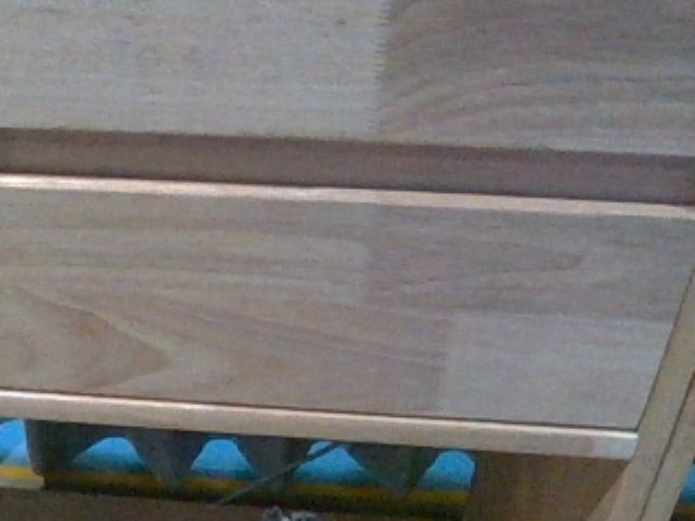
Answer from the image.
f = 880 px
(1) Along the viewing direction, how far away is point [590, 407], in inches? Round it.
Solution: approximately 20 inches
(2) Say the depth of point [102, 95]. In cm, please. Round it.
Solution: approximately 41 centimetres
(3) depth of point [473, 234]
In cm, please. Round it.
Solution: approximately 45 centimetres
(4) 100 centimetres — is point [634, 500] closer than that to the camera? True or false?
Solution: true
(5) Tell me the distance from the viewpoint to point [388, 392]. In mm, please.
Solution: approximately 491 millimetres
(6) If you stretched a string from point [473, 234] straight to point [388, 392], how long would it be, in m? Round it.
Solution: approximately 0.10 metres
